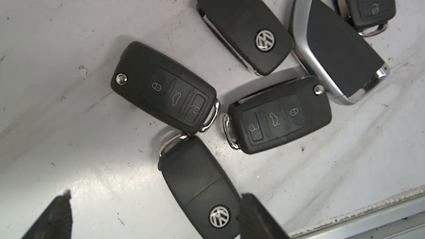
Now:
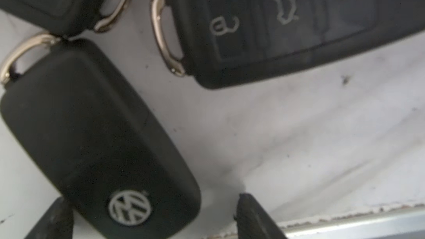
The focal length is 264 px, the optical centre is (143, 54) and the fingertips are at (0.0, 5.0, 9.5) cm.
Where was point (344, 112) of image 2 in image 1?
[305, 164]
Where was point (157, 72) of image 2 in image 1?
[223, 148]
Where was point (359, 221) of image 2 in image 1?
[327, 230]
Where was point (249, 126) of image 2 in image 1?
[265, 175]
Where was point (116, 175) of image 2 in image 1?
[212, 198]
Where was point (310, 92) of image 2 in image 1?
[289, 155]
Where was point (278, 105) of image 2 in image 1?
[276, 162]
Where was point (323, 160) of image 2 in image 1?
[301, 192]
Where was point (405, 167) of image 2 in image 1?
[340, 194]
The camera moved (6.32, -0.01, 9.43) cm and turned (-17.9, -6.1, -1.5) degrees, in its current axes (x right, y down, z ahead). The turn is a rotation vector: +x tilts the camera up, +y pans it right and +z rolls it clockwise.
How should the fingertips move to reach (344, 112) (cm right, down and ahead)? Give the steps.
Same point in image 1: (305, 164)
Lens distortion: small, but non-square pixels can throw off triangulation
Depth by eye ≈ 8.1 cm
Right of the camera = (x − centre x) × depth ÷ focal length = (344 − 143) × 8.1 ÷ 264 = 6.2 cm
Down from the camera = (y − centre y) × depth ÷ focal length = (112 − 54) × 8.1 ÷ 264 = 1.8 cm
Offset = (right, down, depth) − fingertips = (6.2, 1.8, 8.1) − (0.0, 5.0, 9.5) = (6.2, -3.2, -1.4) cm
Between the fingers? no
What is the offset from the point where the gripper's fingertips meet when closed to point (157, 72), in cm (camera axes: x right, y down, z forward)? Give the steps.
Same point in image 1: (223, 148)
Lens distortion: small
Corrected for the turn = (223, 148) rotated by (17.9, 6.1, 1.5) degrees = (248, 66)
Disparity in x = 248 − 157 = 91 px
Pixels from centre = 248 − 143 = 105 px
Depth = (focal length × move right − pixels from centre × move ahead) ÷ disparity = (264 × 6.32 − 105 × 9.43) ÷ 91 = (1668.48 − 990.15) ÷ 91 = 678.33 ÷ 91 = 7.5 cm
Right of the camera = (x − centre x) × depth ÷ focal length = (157 − 143) × 7.5 ÷ 264 = 0.4 cm
Down from the camera = (y − centre y) × depth ÷ focal length = (72 − 54) × 7.5 ÷ 264 = 0.5 cm
Offset = (right, down, depth) − fingertips = (0.4, 0.5, 7.5) − (0.0, 5.0, 9.5) = (0.4, -4.5, -2.0) cm
Between the fingers? no
